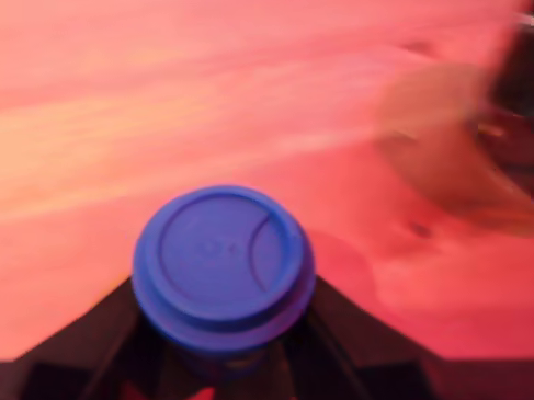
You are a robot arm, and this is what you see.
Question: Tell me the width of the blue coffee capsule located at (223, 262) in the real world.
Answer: Around 31 mm

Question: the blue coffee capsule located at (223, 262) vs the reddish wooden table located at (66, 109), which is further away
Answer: The reddish wooden table

